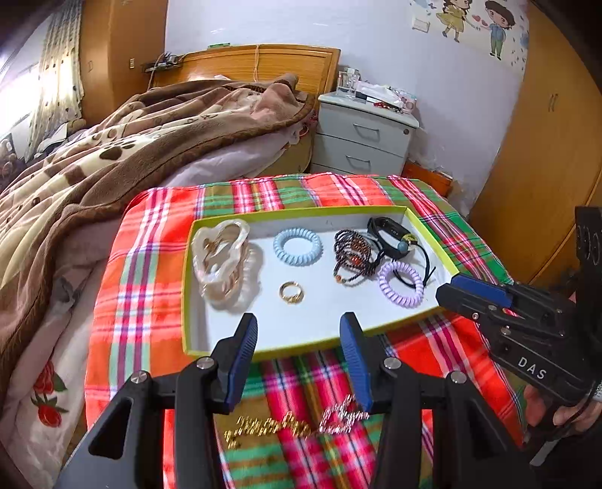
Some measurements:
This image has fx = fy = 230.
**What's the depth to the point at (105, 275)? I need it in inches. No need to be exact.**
8 in

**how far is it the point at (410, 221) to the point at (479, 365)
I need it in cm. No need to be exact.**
21 cm

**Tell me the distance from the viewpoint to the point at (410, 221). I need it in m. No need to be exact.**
0.29 m

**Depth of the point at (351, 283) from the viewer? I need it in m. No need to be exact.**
0.23 m

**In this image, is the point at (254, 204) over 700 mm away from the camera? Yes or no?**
no

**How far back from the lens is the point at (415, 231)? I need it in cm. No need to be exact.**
28 cm

